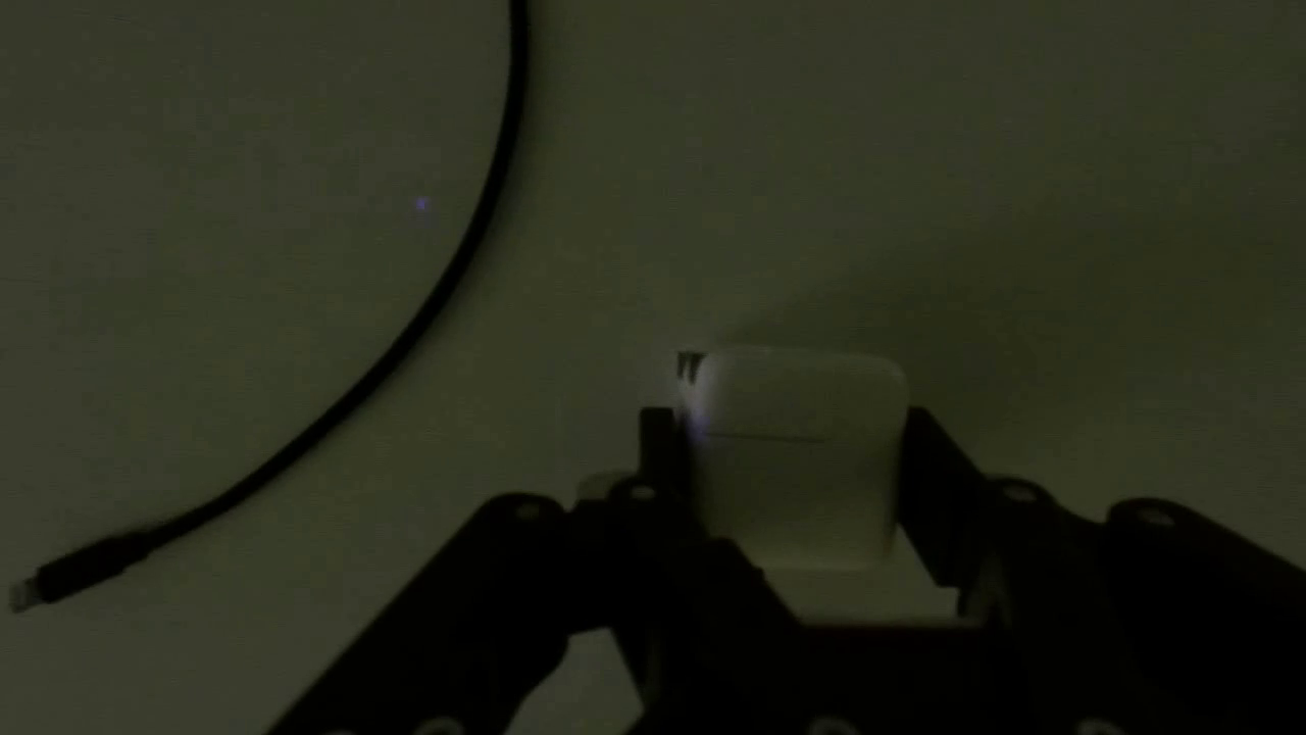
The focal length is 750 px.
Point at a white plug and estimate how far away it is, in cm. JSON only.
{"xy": [801, 398], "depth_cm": 14.2}
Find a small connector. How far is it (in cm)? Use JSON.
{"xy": [91, 568], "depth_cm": 16.4}
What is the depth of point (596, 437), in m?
0.183
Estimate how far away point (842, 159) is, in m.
0.180
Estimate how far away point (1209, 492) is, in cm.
21.2
